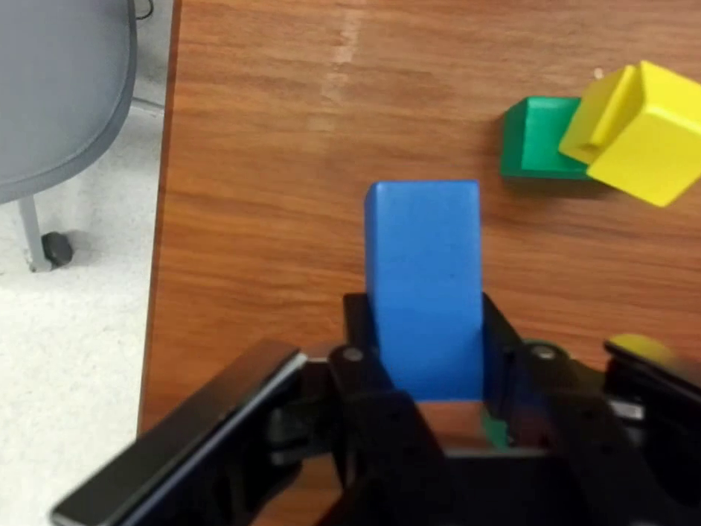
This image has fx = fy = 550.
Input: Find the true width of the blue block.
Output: 32 millimeters
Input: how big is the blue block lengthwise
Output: 63 millimeters
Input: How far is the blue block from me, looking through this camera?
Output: 154 millimeters
